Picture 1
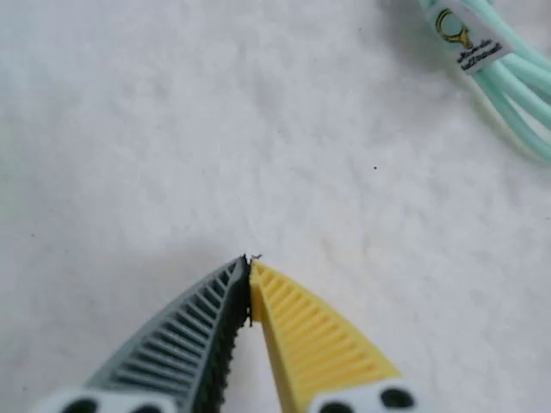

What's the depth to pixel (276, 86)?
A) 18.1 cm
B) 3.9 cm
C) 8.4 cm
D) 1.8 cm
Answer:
A
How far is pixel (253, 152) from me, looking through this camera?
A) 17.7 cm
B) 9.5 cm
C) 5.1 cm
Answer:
A
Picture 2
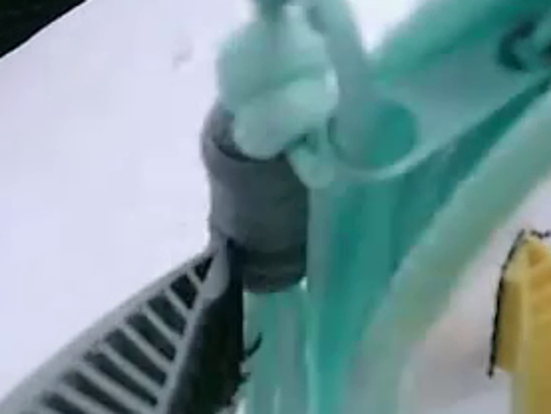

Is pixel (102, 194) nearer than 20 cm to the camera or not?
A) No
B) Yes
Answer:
A
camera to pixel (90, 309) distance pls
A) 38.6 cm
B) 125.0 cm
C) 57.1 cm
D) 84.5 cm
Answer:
A
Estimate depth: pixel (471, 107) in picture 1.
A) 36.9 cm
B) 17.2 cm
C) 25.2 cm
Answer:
B
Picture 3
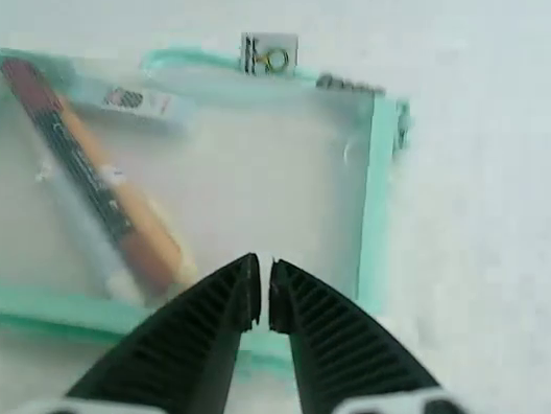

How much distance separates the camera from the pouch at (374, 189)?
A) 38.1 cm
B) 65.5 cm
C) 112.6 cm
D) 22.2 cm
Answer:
D
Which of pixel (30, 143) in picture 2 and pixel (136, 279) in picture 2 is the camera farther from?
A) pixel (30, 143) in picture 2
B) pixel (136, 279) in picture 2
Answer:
A
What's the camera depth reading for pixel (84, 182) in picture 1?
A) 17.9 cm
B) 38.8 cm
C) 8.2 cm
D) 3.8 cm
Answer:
A
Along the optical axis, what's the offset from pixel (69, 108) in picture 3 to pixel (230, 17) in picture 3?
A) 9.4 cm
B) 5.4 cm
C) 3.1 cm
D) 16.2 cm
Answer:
B
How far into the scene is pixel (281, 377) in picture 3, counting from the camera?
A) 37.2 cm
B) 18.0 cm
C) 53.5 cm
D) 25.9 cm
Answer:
B
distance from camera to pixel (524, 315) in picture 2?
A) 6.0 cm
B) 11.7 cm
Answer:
B
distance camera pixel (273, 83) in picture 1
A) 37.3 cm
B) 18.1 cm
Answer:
B
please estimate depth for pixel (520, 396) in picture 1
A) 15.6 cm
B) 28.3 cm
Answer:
A
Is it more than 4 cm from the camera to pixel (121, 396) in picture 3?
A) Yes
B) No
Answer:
A
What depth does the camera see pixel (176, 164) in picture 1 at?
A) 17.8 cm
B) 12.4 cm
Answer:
A
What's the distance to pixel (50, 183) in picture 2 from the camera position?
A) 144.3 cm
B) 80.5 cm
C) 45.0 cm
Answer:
C
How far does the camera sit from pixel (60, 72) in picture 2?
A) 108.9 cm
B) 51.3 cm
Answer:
B
